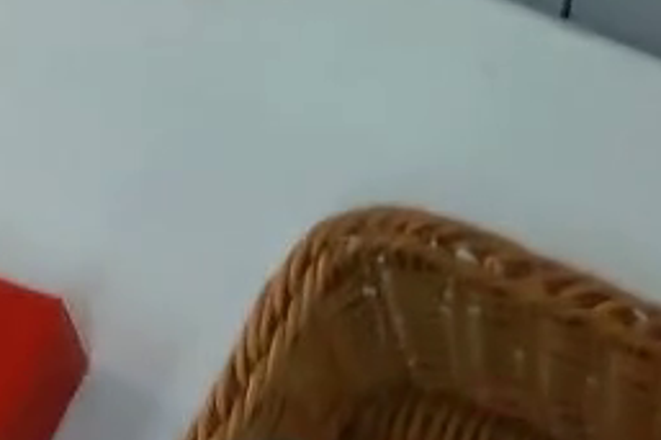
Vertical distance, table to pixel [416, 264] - 2.4 inches
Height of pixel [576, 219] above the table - 0.0 inches
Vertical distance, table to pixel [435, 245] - 2.6 inches
